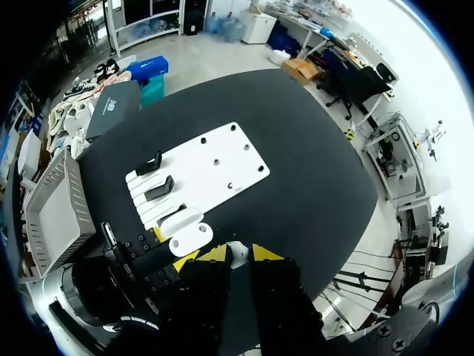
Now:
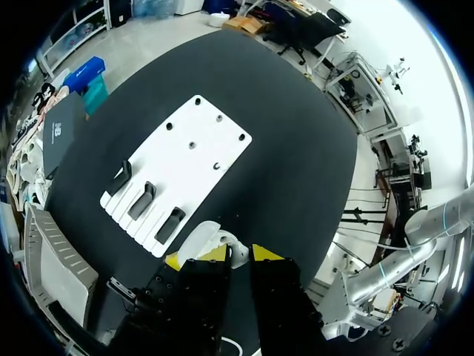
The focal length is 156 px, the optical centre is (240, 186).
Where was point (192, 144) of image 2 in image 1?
[216, 161]
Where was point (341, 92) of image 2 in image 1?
[379, 154]
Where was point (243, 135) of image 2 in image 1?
[262, 167]
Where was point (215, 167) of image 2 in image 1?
[229, 186]
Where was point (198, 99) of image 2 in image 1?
[233, 126]
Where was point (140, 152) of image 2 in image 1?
[172, 152]
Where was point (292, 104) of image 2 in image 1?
[318, 151]
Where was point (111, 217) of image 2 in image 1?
[129, 192]
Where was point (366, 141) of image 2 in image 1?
[392, 208]
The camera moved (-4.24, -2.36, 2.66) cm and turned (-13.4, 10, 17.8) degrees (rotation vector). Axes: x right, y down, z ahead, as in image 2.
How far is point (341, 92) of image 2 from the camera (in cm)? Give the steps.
Same point in image 1: (379, 154)
Lens distortion: too large to triangulate
Estimated depth: about 163.6 cm
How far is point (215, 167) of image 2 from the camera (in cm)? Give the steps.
Same point in image 1: (229, 186)
Lens distortion: small
Corrected for the turn = (229, 186) rotated by (13.4, -10, -17.8) degrees = (195, 157)
Shift in x = 195 - 215 = -20 px
Pixels from centre = 195 - 240 = -45 px
Depth = (focal length * move right - pixels from centre * move ahead) / shift = (156 * (-4.24) - (-45) * 2.66) / (-20) = (-661.44 - (-119.7)) / (-20) = -541.74 / (-20) = 27.1 cm
